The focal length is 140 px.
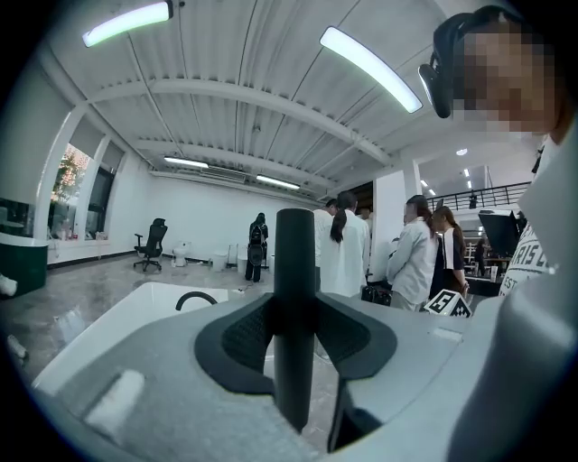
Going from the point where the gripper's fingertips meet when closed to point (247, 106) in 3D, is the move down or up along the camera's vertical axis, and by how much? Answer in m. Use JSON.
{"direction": "up", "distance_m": 1.816}

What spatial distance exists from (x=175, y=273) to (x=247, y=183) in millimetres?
3246

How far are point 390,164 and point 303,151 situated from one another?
1.703m

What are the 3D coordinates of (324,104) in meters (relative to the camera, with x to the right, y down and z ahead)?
(0.455, -1.635, 1.383)

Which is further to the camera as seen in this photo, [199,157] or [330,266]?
[199,157]

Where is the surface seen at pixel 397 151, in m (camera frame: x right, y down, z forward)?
(1.979, -1.423, 1.902)

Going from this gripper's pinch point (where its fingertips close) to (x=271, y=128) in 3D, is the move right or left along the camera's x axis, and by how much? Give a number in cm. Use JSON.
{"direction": "left", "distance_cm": 32.1}

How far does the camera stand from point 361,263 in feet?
3.080

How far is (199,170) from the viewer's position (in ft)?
11.063

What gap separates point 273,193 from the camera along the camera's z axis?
4.262m

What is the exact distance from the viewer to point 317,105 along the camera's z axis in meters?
1.416

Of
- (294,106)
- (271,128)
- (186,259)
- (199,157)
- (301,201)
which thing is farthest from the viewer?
(301,201)

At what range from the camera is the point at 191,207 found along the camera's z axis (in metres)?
3.522

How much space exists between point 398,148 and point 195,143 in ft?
13.394

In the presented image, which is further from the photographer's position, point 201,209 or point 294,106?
point 201,209

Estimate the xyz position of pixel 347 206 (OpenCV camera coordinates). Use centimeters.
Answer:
(50.0, -19.5, 112.4)

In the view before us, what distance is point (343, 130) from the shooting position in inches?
65.80

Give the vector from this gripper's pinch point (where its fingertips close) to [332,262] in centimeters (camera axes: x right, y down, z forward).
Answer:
(33.1, 21.5, 92.1)

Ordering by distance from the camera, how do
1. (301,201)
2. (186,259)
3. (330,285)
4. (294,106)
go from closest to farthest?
(330,285)
(294,106)
(186,259)
(301,201)

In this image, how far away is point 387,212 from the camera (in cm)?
250.1

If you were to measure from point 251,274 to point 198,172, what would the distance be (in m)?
3.266

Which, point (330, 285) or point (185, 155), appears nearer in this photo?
point (330, 285)

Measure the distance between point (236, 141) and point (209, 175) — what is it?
165.6 cm

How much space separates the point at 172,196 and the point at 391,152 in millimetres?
5592

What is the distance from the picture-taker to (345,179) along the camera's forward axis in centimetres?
324.7

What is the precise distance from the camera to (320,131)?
6.282ft

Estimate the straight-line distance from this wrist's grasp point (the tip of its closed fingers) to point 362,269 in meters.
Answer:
1.034
